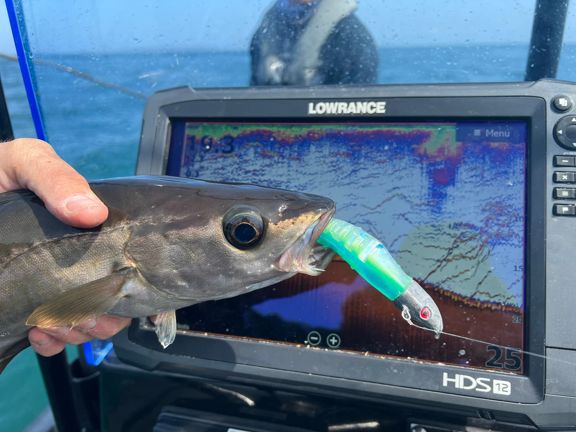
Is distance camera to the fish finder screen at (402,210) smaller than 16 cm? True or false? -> false
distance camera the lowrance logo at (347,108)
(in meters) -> 0.427 m
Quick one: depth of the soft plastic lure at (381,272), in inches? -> 13.5 in
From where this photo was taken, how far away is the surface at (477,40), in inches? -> 23.0 in
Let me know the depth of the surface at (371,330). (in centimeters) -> 39.1 cm
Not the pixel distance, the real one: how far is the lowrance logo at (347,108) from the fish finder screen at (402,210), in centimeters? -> 8.9 cm
